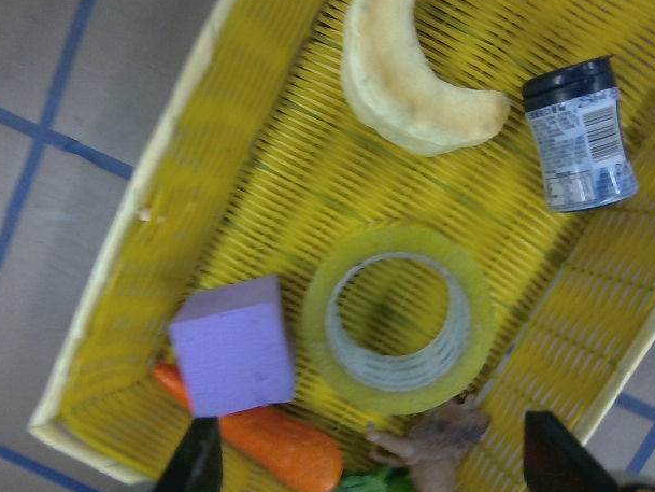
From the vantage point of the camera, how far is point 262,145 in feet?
1.051

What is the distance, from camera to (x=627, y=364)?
9.51 inches

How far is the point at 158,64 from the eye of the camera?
325mm

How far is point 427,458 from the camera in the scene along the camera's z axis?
1.018 ft

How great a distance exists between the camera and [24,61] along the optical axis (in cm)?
33.1

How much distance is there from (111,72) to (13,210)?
11.9cm

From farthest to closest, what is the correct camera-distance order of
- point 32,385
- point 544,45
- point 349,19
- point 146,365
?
point 32,385, point 146,365, point 544,45, point 349,19

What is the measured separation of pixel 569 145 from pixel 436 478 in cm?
21.1

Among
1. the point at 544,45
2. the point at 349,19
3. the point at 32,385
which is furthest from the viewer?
the point at 32,385

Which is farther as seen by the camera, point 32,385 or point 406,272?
point 32,385

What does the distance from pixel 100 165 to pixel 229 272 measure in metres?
0.115

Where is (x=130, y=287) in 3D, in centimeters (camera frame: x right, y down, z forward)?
(-11.5, 2.4, 29.2)

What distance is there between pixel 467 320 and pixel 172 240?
179 mm

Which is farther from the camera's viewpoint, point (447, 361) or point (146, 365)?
point (146, 365)

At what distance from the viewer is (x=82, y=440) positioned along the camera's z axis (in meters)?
0.289

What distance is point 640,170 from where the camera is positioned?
0.972 ft

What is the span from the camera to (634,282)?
264 millimetres

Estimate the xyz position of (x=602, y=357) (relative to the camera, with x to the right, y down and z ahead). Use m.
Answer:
(0.143, 0.058, 0.257)

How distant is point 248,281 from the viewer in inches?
12.62

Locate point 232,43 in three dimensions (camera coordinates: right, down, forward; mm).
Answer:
(-51, -109, 269)

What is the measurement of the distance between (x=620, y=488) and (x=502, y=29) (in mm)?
268

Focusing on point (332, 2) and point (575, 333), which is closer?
point (575, 333)

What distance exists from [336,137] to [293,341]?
0.434 ft
